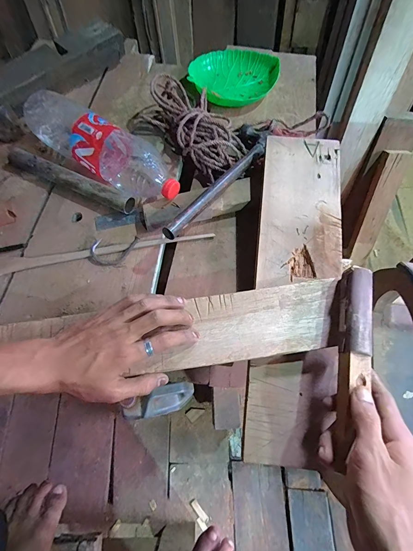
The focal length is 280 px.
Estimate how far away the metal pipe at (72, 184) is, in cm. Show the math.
Edges: (8, 154), (134, 207)
Real size ≈ 23.8 cm
Apparent size = √((134 − 8)² + (207 − 154)²) = 137 px
Distance from the camera = focal length × real size / apparent size = 280 × 23.8 / 137 = 48.6 cm
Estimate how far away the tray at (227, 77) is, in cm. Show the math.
Edges: (186, 77), (279, 77)
Real size ≈ 20.6 cm
Apparent size = 279 − 186 = 93 px
Distance from the camera = focal length × real size / apparent size = 280 × 20.6 / 93 = 62.0 cm
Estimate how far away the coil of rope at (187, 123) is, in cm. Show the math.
Edges: (151, 82), (246, 153)
Real size ≈ 22.5 cm
Apparent size = √((246 − 151)² + (153 − 82)²) = 119 px
Distance from the camera = focal length × real size / apparent size = 280 × 22.5 / 119 = 52.9 cm
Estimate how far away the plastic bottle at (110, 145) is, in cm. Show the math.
Edges: (24, 104), (178, 192)
Real size ≈ 30.7 cm
Apparent size = √((178 − 24)² + (192 − 104)²) = 177 px
Distance from the camera = focal length × real size / apparent size = 280 × 30.7 / 177 = 48.6 cm
